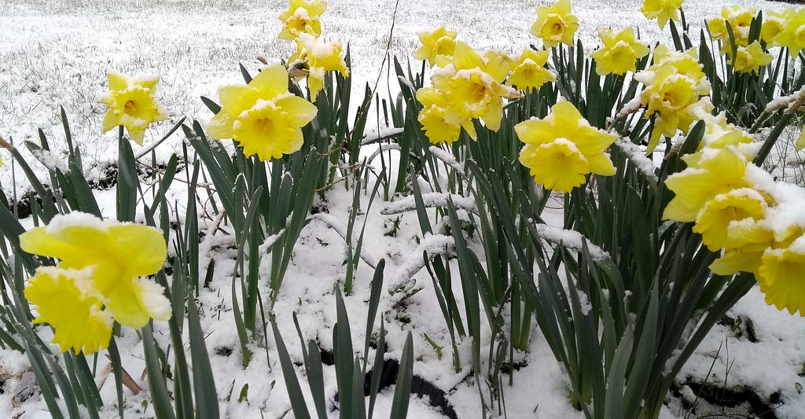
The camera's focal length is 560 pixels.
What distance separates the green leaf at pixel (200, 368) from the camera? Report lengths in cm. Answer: 36.7 centimeters
